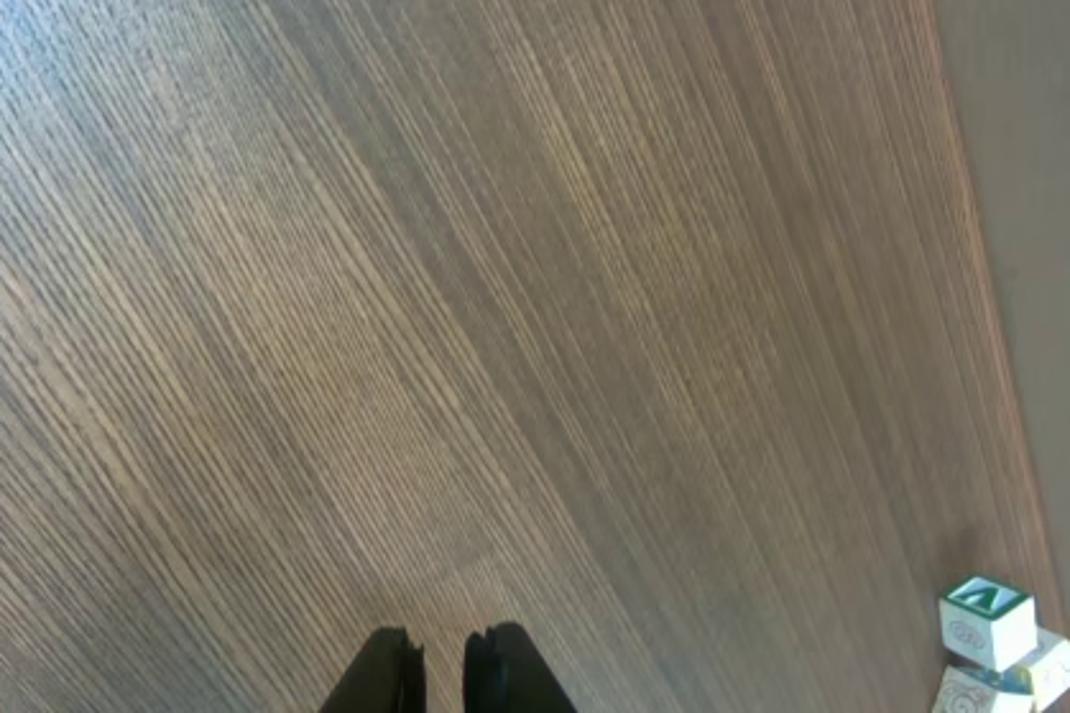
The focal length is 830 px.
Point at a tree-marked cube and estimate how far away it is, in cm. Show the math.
Position in the image: (989, 609)
Edges: (974, 660), (1001, 585)
Apparent size = sqrt((1001 - 974)**2 + (660 - 585)**2) = 80 px
Physical size ~ 3.9 cm
Depth = focal length * physical size / apparent size = 830 * 3.9 / 80 = 40.5 cm
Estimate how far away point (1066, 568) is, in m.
0.46
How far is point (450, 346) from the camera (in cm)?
28.6
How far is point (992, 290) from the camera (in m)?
0.40
